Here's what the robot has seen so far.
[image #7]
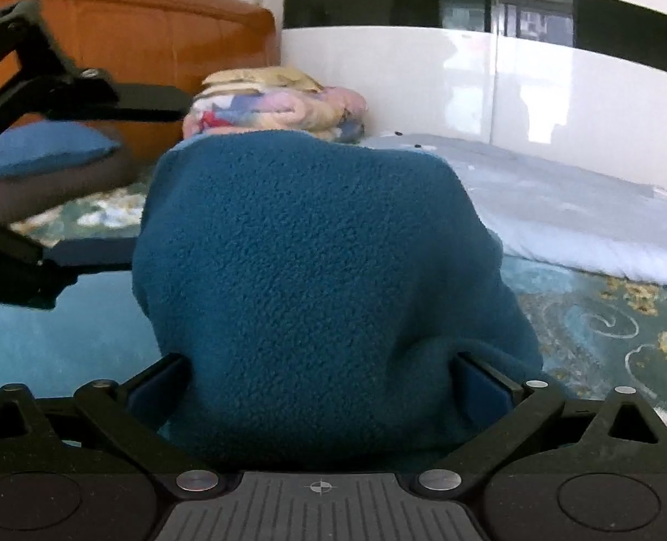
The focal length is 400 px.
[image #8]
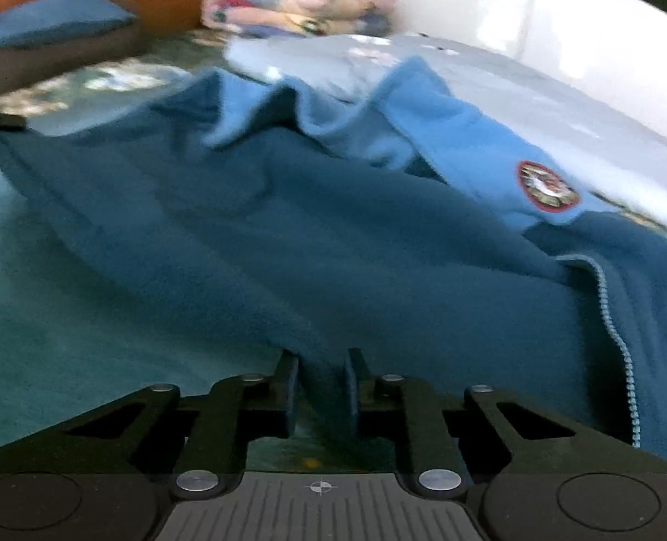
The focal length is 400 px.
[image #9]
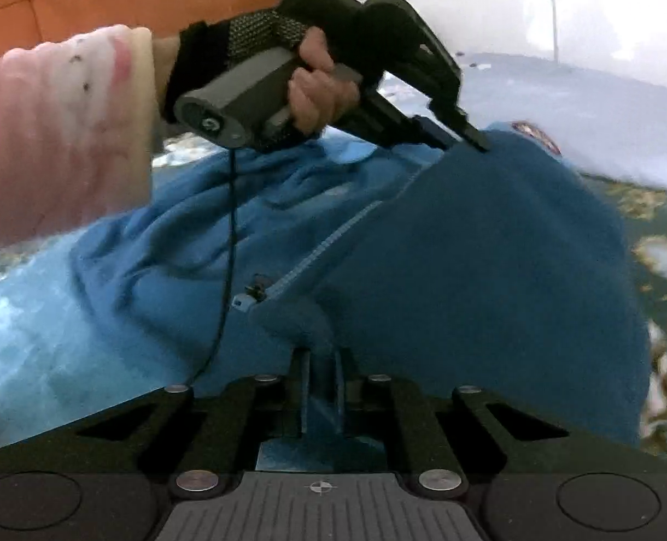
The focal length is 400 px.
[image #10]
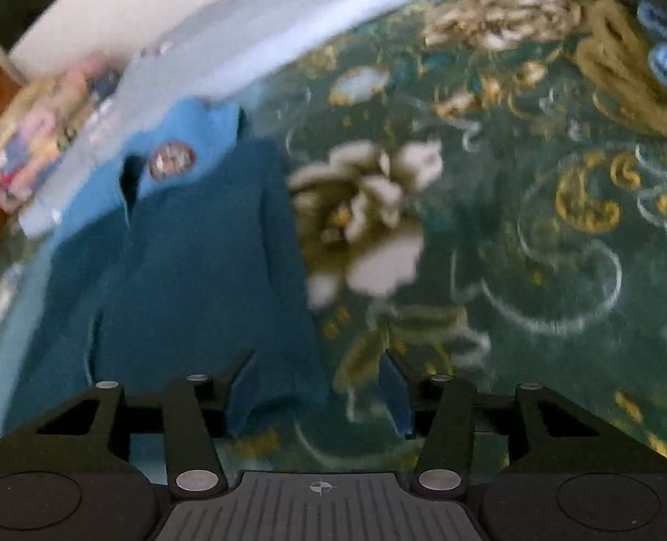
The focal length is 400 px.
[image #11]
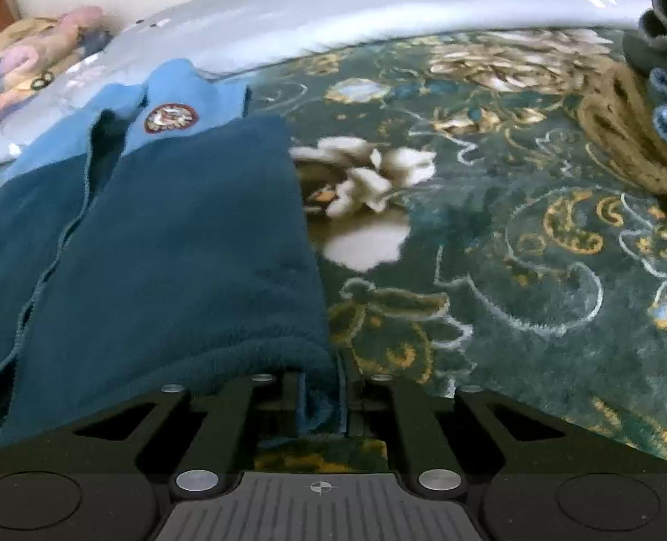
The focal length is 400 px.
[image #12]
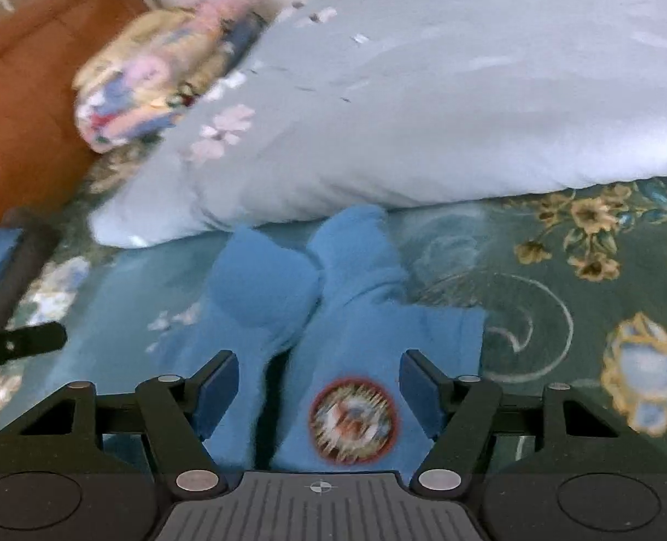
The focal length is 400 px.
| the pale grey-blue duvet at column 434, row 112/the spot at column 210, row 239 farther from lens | the spot at column 210, row 239 |
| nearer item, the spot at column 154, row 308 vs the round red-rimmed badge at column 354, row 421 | the round red-rimmed badge at column 354, row 421 |
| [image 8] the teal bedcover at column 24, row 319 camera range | 7in |
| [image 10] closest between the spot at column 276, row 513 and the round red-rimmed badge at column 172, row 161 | the spot at column 276, row 513 |
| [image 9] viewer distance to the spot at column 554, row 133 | 19in |
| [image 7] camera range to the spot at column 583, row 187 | 33in |
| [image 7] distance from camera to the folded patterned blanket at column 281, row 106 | 42in |
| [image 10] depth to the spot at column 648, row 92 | 7in |
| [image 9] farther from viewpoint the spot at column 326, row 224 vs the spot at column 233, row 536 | the spot at column 326, row 224 |
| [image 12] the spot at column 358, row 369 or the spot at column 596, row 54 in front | the spot at column 358, row 369 |
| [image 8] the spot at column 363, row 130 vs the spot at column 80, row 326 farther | the spot at column 363, row 130 |
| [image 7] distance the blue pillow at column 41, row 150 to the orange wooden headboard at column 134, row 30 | 22in |
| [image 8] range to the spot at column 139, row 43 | 29in |
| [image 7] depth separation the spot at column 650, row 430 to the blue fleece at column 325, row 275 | 2in |
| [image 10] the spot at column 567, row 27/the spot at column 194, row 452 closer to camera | the spot at column 194, row 452 |
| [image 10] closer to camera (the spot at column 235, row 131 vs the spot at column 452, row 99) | the spot at column 452, row 99 |
